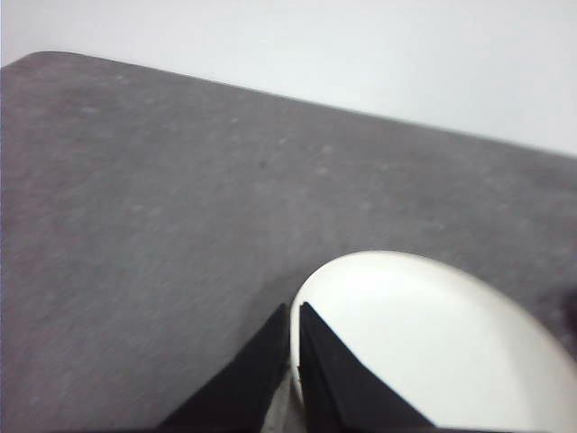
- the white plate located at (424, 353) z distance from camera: 12 in
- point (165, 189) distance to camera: 15 in
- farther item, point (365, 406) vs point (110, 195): point (110, 195)
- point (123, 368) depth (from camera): 9 in
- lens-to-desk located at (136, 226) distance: 13 in
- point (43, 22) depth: 24 in
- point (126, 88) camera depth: 23 in
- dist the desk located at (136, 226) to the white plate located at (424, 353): 10 in
